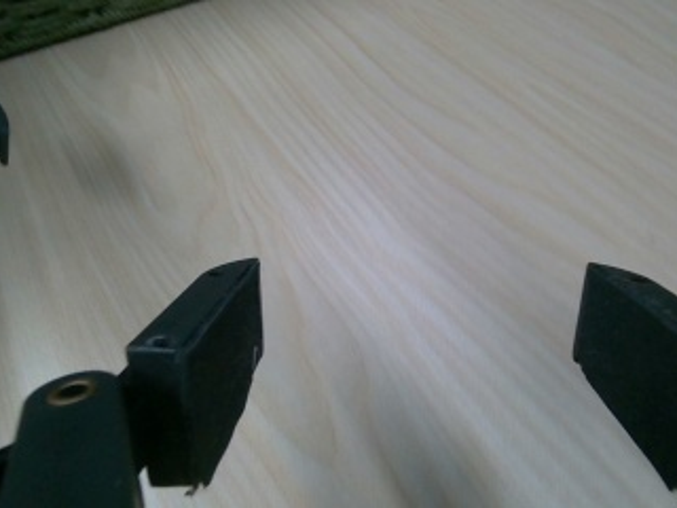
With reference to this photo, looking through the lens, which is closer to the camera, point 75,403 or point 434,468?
point 75,403

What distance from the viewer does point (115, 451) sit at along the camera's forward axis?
2.07 inches

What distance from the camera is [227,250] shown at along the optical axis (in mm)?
191

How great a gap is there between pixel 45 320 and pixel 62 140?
0.338ft

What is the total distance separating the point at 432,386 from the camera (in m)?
0.153

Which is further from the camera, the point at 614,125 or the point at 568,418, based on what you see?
the point at 614,125

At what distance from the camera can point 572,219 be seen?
18.6 centimetres

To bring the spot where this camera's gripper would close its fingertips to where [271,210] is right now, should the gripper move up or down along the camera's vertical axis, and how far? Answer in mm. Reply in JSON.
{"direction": "up", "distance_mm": 25}

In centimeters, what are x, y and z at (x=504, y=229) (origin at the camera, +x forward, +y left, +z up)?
(18.6, -6.9, 1.0)

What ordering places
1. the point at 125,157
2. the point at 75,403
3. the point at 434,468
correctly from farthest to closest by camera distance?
the point at 125,157 > the point at 434,468 > the point at 75,403

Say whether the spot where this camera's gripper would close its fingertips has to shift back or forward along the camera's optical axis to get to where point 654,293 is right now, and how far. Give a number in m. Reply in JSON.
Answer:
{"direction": "back", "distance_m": 0.034}

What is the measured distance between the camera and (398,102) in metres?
0.235

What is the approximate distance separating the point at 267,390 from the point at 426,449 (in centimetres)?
5.5

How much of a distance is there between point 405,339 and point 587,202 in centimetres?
10.3

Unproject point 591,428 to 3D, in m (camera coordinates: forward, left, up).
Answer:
(0.141, -0.081, -0.056)

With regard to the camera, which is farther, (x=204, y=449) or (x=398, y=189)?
(x=398, y=189)

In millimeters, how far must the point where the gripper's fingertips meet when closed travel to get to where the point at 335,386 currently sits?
61

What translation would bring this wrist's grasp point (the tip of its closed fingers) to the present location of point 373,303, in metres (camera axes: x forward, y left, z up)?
(0.060, 0.004, -0.012)

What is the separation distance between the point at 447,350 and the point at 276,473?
2.69 inches

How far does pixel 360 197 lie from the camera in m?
0.201

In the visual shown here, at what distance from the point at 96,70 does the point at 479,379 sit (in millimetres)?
262

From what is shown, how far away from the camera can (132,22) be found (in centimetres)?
29.6

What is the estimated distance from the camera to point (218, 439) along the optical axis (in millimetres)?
76

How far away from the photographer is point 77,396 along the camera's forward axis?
0.210 feet

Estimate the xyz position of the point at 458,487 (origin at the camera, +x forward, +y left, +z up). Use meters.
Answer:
(0.135, -0.036, -0.070)

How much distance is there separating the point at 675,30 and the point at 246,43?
0.254 meters

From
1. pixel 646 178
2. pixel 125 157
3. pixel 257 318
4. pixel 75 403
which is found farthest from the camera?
pixel 125 157
